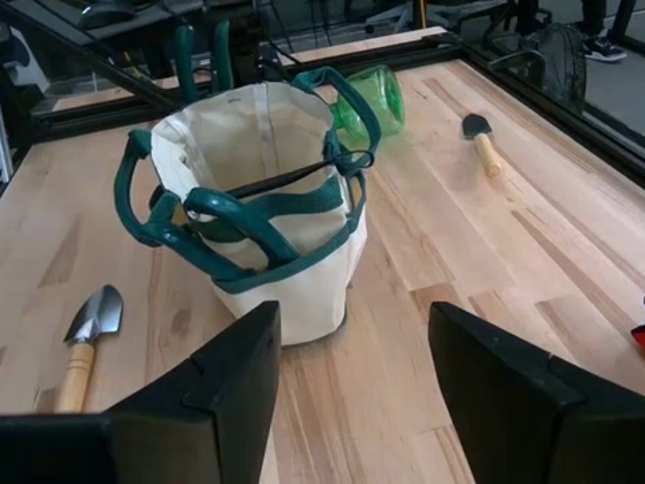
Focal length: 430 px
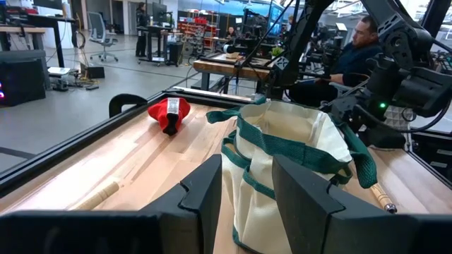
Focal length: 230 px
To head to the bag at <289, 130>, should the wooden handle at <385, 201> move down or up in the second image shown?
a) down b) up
b
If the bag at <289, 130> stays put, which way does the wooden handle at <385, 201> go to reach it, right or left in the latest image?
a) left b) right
a
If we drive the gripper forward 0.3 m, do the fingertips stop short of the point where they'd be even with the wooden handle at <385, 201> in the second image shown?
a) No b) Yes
a
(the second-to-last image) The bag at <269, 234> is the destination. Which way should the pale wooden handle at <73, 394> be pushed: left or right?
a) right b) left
a
